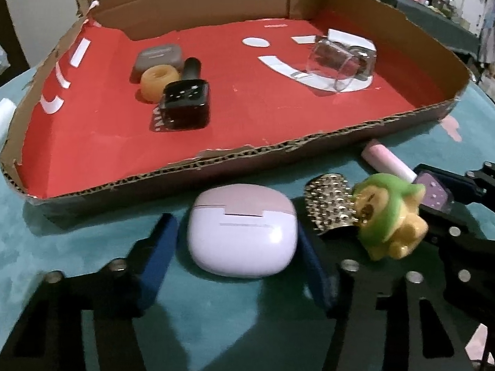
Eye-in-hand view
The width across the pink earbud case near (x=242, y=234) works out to 50 millimeters.
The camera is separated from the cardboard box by 111 millimeters.
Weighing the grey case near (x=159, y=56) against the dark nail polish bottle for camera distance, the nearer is the dark nail polish bottle.
